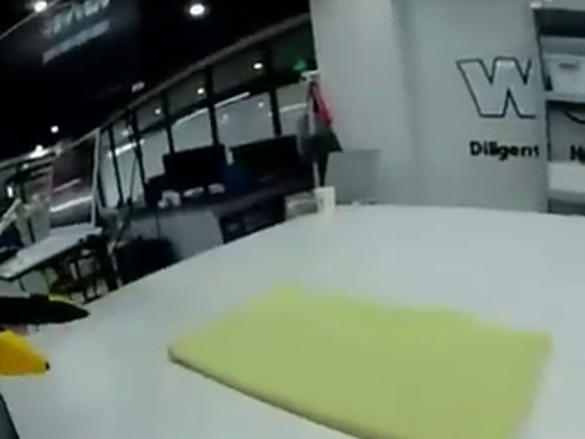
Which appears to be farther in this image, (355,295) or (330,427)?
(355,295)

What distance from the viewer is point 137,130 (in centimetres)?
597.3

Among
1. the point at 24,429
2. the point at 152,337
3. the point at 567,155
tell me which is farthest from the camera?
the point at 567,155

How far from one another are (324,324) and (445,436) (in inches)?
8.88

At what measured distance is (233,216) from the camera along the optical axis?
2.592 metres

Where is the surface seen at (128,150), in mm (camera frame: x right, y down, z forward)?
(-2819, -1337, 6185)

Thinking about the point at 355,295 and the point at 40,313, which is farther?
the point at 355,295

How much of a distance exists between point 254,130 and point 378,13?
2274 mm

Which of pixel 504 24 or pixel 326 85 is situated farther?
pixel 326 85

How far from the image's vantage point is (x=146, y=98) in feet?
18.634

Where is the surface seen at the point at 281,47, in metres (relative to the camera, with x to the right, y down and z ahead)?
(-0.160, -1.993, 4.067)

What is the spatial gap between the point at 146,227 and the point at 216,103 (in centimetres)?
243.0

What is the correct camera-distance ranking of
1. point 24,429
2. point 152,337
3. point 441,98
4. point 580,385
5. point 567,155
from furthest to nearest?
point 441,98, point 567,155, point 152,337, point 24,429, point 580,385

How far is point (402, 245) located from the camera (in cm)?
74.6

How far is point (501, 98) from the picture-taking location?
2372 mm

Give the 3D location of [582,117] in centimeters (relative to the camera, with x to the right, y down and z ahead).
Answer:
(189.3, -84.8, 200.6)

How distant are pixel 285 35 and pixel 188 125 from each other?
1.969 m

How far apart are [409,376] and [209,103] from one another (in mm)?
5057

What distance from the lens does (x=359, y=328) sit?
1.347ft

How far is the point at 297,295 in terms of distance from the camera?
543mm

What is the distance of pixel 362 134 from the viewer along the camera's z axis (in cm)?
283.7

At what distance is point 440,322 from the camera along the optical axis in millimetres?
391

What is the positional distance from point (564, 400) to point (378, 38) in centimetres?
285.4
